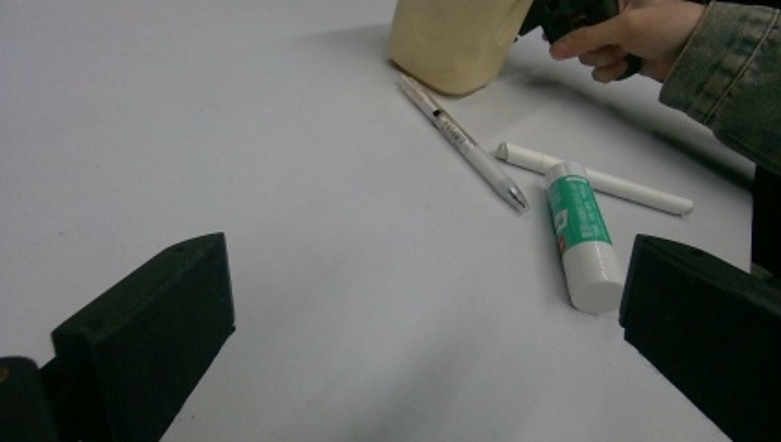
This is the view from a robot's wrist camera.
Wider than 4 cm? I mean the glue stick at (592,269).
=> no
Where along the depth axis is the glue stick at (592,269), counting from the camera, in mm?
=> Depth: 187 mm.
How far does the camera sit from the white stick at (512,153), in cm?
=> Looks like 27 cm.
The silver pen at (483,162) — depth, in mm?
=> The depth is 252 mm.
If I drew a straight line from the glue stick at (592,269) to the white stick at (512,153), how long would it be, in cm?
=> Straight line: 11 cm.
